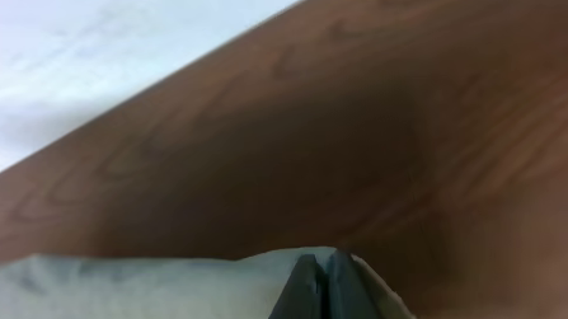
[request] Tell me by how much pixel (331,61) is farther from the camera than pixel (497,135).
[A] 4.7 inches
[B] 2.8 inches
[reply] A
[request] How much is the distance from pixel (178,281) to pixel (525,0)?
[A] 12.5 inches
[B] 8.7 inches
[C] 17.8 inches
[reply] C
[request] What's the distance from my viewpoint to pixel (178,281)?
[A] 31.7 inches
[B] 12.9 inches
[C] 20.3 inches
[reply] B
